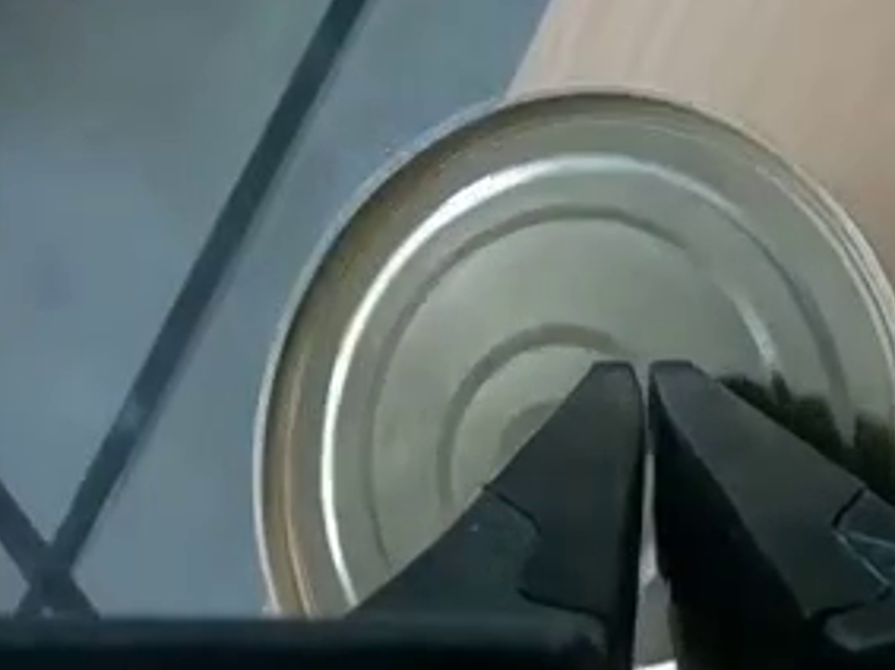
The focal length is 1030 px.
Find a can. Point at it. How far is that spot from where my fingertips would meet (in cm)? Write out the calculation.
Where the fingertips would meet: pixel (644, 402), depth: about 11.0 cm
Can: pixel (586, 232), depth: about 12.1 cm
Forward = object depth - fingertip depth = 12.1 - 11.0 = 1.1 cm
Right of the fingertips: about -0.6 cm
Down from the fingertips: about -1.8 cm
Total distance = sqrt(forward^2 + right^2 + down^2) = sqrt(1.1^2 + (-0.6)^2 + (-1.8)^2) = 2.2 cm
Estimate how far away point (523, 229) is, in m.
0.123
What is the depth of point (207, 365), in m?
1.598
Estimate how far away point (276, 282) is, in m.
1.560
